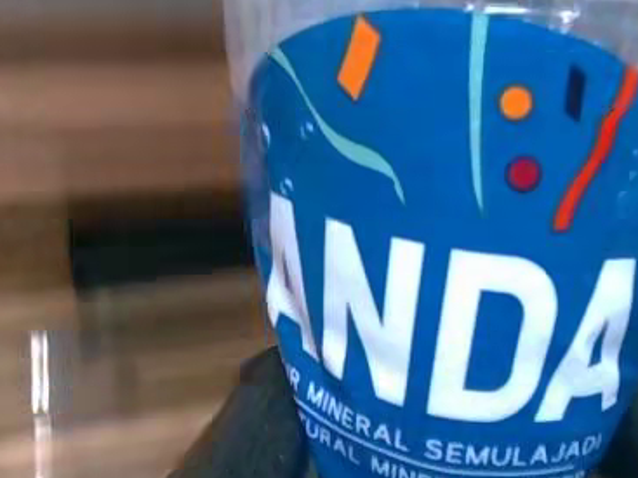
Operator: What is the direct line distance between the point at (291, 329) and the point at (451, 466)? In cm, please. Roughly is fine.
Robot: 2cm or so.
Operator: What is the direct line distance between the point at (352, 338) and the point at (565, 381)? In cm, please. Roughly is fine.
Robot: 2cm or so.
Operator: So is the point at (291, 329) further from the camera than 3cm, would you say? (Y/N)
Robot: Y.
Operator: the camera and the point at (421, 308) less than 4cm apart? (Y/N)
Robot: N.
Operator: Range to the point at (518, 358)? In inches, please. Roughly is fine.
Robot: It's roughly 2in from the lens.
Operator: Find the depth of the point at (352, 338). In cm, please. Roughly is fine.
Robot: It's 6cm away.
